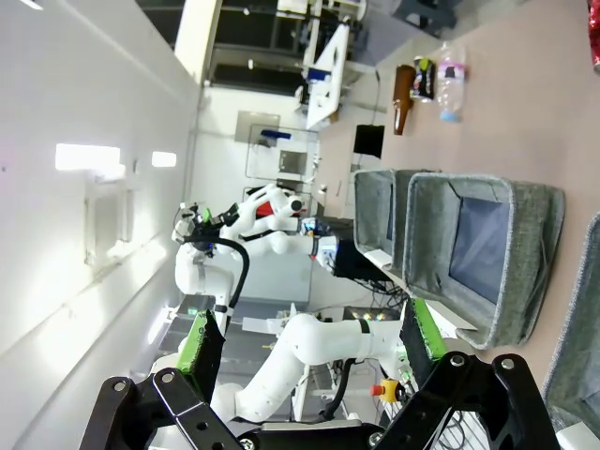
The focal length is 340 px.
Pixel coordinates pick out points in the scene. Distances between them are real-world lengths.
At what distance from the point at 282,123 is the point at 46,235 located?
154.69 inches

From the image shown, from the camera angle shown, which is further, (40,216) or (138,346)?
(138,346)

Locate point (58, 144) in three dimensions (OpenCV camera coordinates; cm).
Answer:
(-162.3, -62.1, 189.9)

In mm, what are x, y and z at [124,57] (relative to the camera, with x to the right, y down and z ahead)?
(-1564, -1628, 2568)

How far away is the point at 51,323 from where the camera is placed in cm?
193.0

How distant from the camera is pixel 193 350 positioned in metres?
0.111

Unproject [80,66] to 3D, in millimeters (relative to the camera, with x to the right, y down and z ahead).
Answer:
(-1579, -1244, 1942)

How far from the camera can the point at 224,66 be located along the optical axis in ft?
16.145

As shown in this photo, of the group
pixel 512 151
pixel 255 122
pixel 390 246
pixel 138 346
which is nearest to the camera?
pixel 512 151

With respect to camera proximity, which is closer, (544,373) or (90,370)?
(544,373)

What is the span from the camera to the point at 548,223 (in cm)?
33.7

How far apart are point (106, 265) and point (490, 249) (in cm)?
317.4

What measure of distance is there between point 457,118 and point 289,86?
4885mm

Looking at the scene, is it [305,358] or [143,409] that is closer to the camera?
[143,409]

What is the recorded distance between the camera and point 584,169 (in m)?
0.282

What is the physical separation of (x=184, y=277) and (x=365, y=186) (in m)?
0.526

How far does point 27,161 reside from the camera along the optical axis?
1592 millimetres

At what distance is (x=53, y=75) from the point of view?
5.447ft

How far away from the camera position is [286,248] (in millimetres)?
1712

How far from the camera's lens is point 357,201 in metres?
0.848

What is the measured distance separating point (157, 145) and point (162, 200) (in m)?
0.768

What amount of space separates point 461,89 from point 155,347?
4.733 metres

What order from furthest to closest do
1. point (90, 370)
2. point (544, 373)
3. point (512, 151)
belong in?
point (90, 370) → point (512, 151) → point (544, 373)
